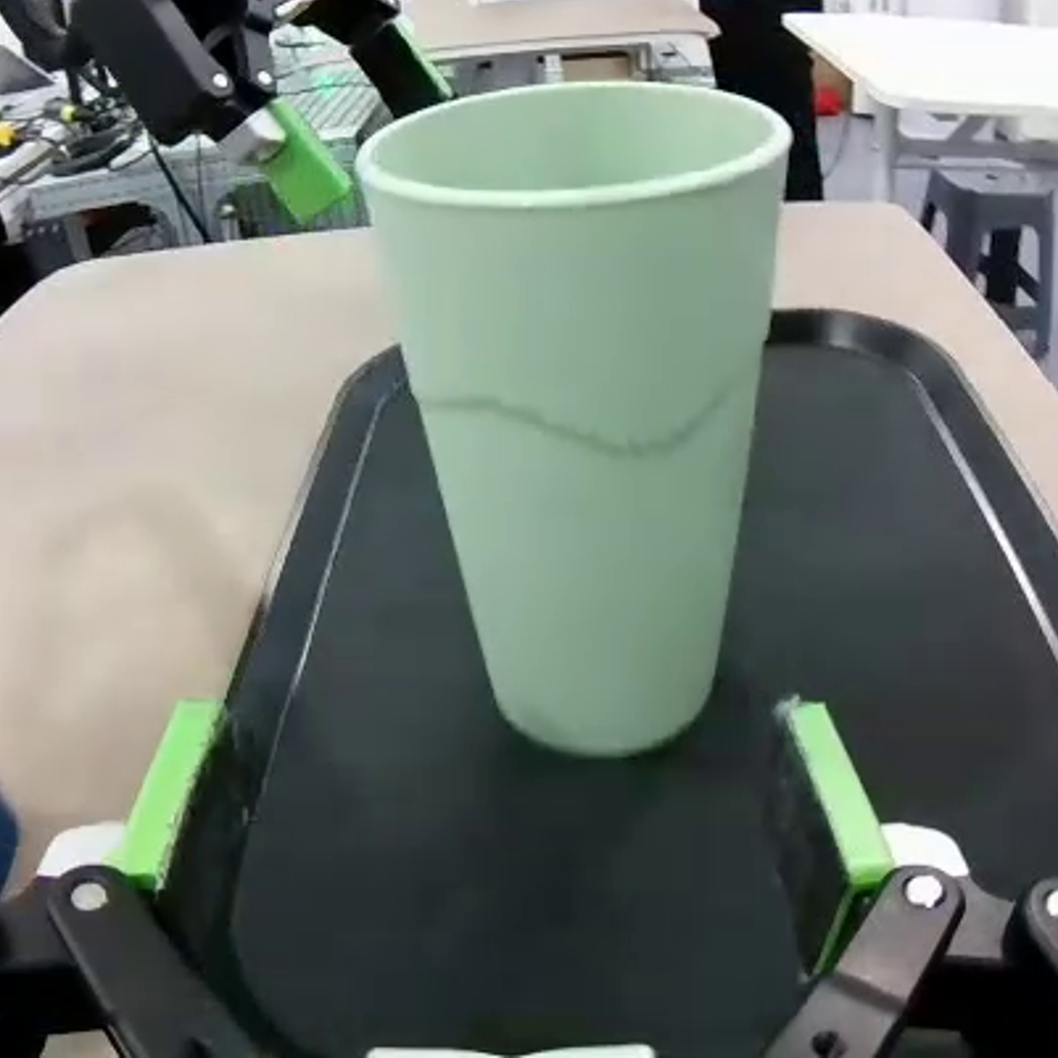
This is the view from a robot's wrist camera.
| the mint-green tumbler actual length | 17 centimetres |
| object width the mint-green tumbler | 7 centimetres |
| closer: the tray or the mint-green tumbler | The mint-green tumbler |
